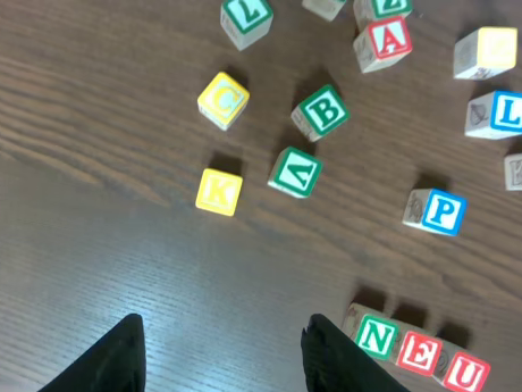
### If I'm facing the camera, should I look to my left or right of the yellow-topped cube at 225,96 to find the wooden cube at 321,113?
left

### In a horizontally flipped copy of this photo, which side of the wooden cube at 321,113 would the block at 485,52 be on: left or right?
left

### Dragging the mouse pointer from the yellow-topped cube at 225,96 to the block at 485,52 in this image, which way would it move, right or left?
right

